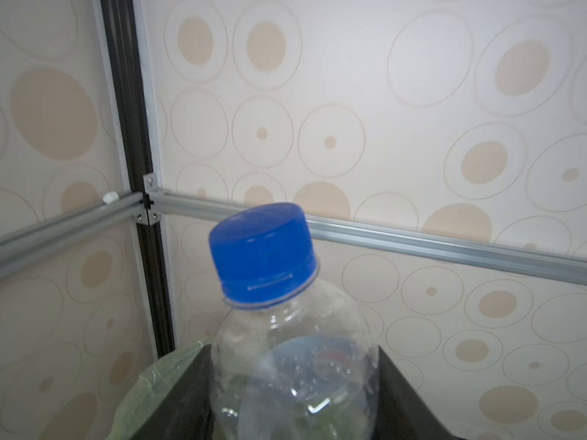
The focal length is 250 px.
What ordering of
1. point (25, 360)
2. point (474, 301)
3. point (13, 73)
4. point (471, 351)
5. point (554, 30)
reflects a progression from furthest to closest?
1. point (471, 351)
2. point (474, 301)
3. point (25, 360)
4. point (554, 30)
5. point (13, 73)

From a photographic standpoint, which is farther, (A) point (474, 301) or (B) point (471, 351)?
(B) point (471, 351)

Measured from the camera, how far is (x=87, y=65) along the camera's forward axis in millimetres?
344

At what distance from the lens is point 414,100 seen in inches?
13.67

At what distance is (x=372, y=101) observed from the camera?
1.169 ft

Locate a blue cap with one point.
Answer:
(263, 255)

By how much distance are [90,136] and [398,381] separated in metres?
0.468

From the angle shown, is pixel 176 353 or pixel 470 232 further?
pixel 470 232

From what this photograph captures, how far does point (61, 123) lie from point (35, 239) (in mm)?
145

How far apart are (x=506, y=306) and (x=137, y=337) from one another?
72.5cm

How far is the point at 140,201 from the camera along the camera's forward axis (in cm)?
44.5

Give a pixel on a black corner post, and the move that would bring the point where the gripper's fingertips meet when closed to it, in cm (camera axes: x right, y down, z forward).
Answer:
(139, 152), offset (-26.4, -16.0, 32.7)

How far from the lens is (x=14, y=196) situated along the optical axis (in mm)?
283

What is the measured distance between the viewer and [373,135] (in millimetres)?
373

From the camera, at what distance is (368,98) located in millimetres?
356

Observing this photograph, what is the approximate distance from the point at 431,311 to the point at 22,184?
2.117 ft

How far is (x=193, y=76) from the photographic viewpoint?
1.270 ft

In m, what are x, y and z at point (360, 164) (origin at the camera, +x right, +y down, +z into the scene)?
(0.105, -0.082, 0.392)

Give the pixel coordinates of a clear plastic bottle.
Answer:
(292,361)

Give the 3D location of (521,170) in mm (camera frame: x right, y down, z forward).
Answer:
(325, -66, 355)
